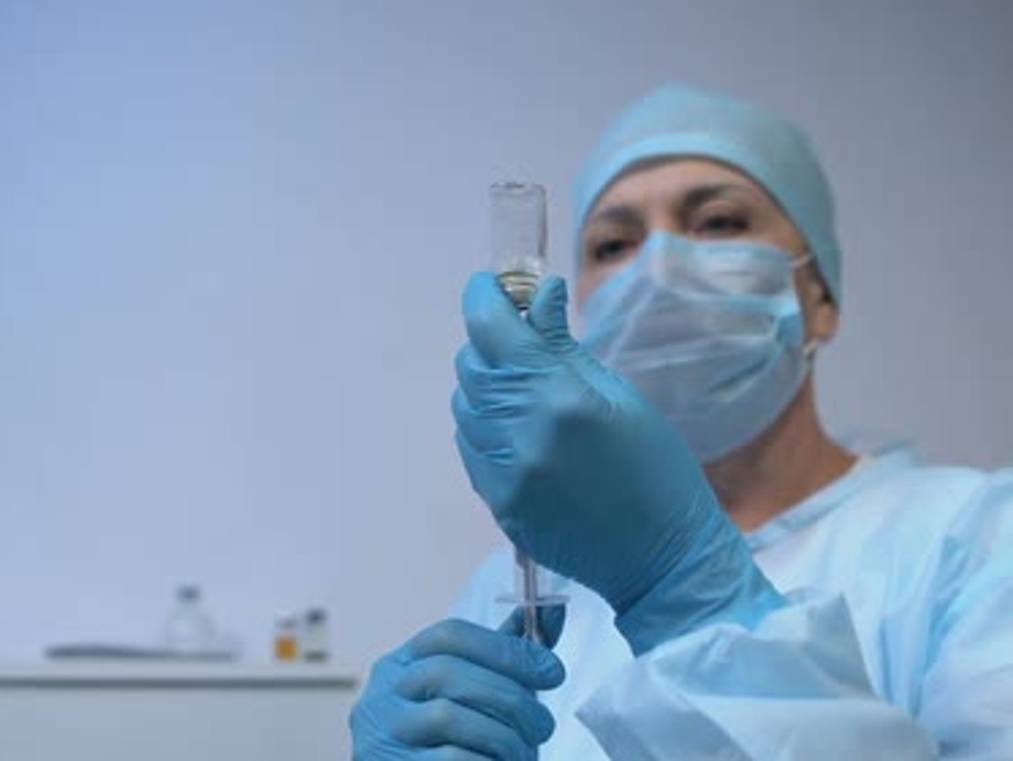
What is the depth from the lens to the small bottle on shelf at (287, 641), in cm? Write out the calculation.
Edge pixels: (286, 615), (285, 663)
Real size across the line of sight ~ 6.3 cm
Size in the image = sqrt((286 - 285)**2 + (663 - 615)**2) = 48 px
Focal length ~ 1140 px
Depth = focal length * real size / size in the image = 1140 * 6.3 / 48 = 149.6 cm
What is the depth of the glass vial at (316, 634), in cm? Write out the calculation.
Edge pixels: (312, 607), (315, 663)
Real size across the line of sight ~ 7.3 cm
Size in the image = sqrt((315 - 312)**2 + (663 - 607)**2) = 56 px
Depth = focal length * real size / size in the image = 1140 * 7.3 / 56 = 148.6 cm
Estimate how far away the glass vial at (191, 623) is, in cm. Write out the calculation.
Edge pixels: (191, 584), (191, 653)
Real size across the line of sight ~ 9.1 cm
Size in the image = 653 - 584 = 69 px
Depth = focal length * real size / size in the image = 1140 * 9.1 / 69 = 150.3 cm
